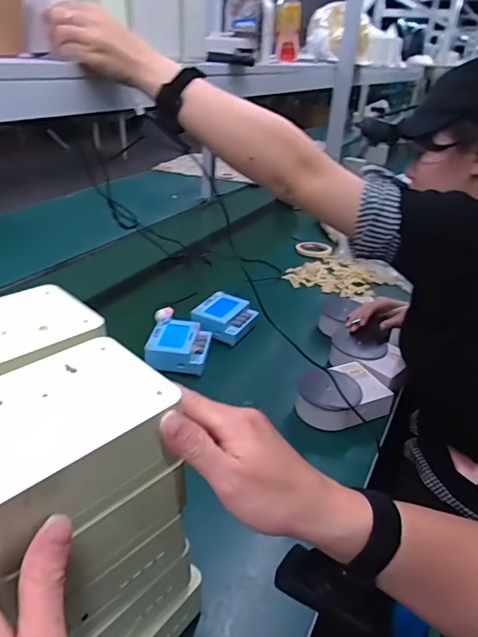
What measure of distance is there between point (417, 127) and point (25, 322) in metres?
0.596

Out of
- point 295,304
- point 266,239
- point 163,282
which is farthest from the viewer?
point 266,239

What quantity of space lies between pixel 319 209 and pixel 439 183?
220 mm

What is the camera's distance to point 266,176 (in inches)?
23.21

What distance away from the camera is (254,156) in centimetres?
57.3

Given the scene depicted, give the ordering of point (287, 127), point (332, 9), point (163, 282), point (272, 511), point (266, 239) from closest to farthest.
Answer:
point (272, 511) < point (287, 127) < point (163, 282) < point (266, 239) < point (332, 9)

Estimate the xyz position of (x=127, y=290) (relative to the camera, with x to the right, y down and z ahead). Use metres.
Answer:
(-0.274, -0.069, 1.115)

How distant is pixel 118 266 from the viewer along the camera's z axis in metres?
1.093

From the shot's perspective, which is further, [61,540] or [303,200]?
[303,200]

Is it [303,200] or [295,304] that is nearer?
[303,200]

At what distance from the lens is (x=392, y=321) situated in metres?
0.792

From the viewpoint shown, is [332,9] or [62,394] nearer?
[62,394]

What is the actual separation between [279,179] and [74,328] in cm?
34.3

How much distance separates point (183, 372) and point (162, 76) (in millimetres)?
432

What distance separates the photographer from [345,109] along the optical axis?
1.323m

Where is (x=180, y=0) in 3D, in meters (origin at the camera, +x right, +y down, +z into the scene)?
(-0.088, -0.479, 0.688)

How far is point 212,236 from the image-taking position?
54.19 inches

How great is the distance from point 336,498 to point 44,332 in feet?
0.833

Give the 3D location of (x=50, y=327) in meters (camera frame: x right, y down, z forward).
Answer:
(-0.153, 0.008, 0.367)

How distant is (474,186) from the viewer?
668mm

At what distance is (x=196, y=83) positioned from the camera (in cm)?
55.4

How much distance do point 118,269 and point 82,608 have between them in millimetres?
855

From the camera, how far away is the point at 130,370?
0.327 metres
